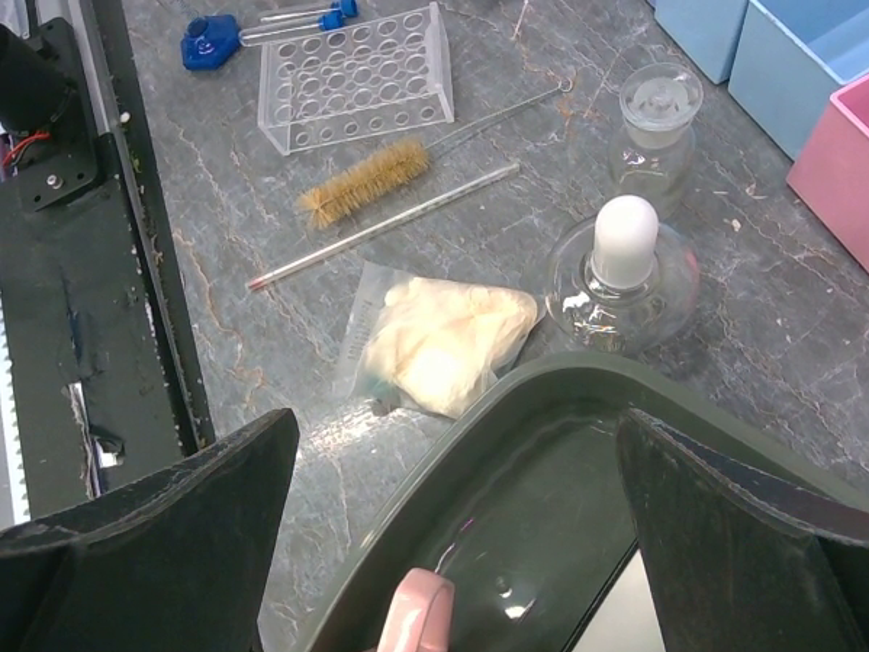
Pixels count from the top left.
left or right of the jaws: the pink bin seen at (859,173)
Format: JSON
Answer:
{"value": "right"}
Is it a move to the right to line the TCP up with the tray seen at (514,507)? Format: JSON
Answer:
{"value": true}
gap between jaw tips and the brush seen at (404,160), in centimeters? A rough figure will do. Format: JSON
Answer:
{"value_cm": 28}
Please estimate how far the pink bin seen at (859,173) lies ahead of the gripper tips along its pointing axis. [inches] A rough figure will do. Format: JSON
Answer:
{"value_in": 6}
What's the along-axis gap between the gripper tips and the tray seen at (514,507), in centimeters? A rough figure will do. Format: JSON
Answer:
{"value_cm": 6}
